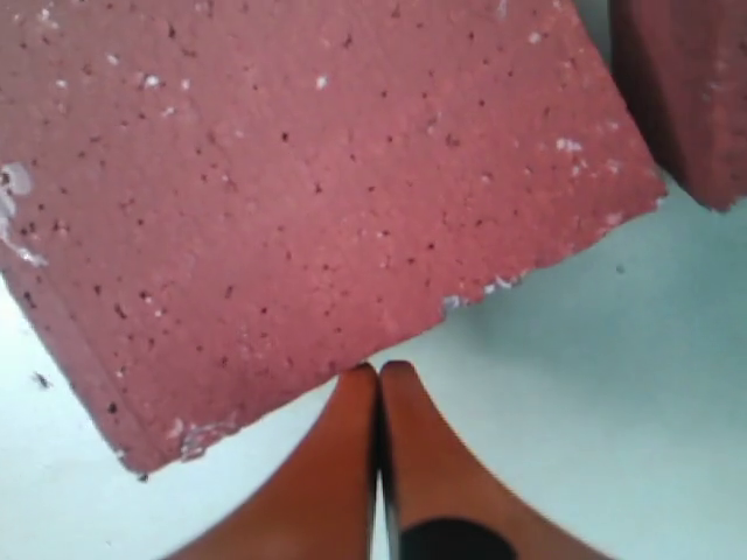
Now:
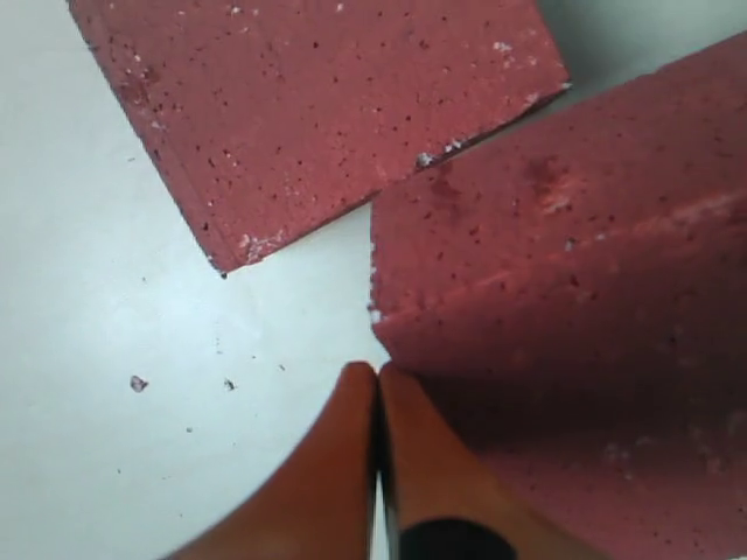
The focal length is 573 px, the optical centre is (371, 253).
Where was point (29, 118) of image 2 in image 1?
out of view
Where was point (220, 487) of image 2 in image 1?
[27, 514]
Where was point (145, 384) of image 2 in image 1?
out of view
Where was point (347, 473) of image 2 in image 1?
on the gripper
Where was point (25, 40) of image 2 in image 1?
out of view
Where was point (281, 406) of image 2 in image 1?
hidden
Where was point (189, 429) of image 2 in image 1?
out of view
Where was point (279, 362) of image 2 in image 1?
hidden
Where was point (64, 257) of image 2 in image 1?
out of view
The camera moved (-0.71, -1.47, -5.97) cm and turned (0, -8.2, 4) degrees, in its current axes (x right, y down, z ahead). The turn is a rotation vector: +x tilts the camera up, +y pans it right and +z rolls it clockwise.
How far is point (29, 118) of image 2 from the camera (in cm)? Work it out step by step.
Same point in image 1: out of view, so can't triangulate
Depth by eye ≈ 23.4 cm
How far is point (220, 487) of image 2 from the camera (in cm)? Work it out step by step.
Same point in image 1: (27, 514)
Lens distortion: small
Corrected for the turn = (27, 514) rotated by (0, 8.2, -4) degrees = (147, 515)
Disparity in x = 147 - 220 = -73 px
Pixels from centre = 147 - 371 = -224 px
Depth = (focal length * move right - pixels from centre * move ahead) / disparity = (573 * (-0.71) - (-224) * (-5.97)) / (-73) = (-406.83 - 1337.28) / (-73) = -1744.11 / (-73) = 23.9 cm
